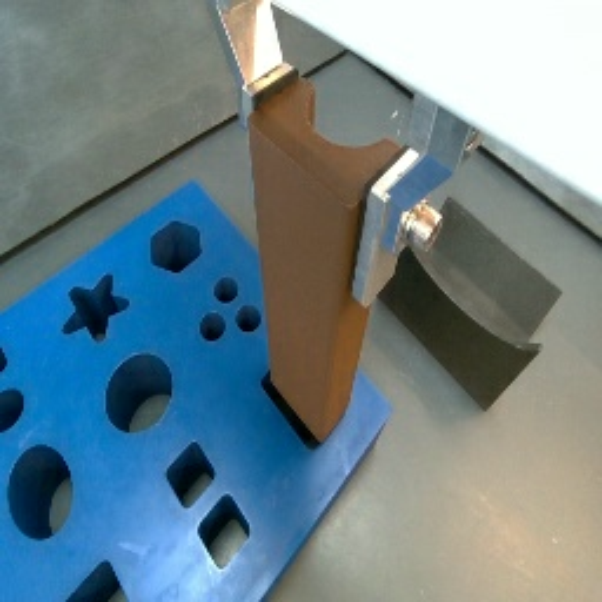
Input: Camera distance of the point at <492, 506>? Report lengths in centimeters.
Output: 26.4 centimeters
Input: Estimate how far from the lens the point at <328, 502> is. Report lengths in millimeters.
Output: 214 millimeters
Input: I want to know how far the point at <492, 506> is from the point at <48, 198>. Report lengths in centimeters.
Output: 42.7 centimeters
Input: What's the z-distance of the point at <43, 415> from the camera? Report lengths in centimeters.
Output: 22.5 centimeters
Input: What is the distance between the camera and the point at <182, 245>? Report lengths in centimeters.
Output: 32.3 centimeters
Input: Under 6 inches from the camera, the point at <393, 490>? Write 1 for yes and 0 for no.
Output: 0
